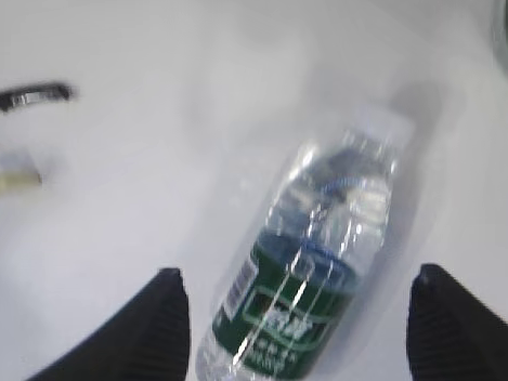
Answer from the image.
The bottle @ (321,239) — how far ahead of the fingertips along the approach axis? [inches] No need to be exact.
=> I'd say 5 in.
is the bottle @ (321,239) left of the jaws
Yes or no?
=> No.
